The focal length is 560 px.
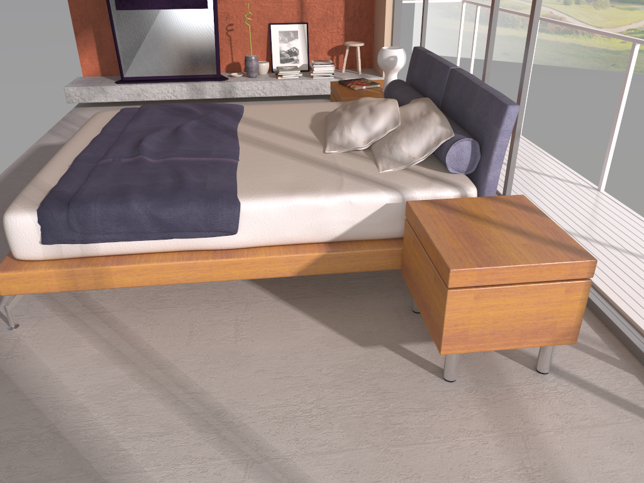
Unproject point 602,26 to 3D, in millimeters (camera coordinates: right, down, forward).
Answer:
(9843, -7545, 19593)

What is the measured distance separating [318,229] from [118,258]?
95 cm

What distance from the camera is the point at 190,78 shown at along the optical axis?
20.7ft

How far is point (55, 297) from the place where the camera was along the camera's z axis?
2878mm

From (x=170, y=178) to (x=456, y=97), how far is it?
165 cm

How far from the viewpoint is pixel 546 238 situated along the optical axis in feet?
7.24

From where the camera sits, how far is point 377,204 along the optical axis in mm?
2635

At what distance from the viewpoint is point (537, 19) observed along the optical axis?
3.20 meters

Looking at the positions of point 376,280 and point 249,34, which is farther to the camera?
point 249,34

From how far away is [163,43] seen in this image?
6.11 meters

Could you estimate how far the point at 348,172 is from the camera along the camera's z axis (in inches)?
113

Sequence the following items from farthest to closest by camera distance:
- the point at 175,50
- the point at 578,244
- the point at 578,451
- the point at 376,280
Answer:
the point at 175,50
the point at 376,280
the point at 578,244
the point at 578,451

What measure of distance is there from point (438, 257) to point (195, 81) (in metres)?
4.94

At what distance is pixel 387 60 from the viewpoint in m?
4.27

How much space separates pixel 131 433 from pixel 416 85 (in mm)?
2914

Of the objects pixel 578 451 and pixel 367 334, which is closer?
pixel 578 451

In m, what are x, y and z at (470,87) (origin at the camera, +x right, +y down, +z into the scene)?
(0.80, -0.83, 3.00)

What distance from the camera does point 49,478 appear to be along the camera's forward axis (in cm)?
189

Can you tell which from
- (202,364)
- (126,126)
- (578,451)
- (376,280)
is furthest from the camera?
(126,126)

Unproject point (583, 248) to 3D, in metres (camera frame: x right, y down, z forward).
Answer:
(1.00, 0.03, 2.13)

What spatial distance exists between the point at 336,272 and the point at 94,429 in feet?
4.08

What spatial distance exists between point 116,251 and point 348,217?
3.61 feet

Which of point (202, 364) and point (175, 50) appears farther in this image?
point (175, 50)
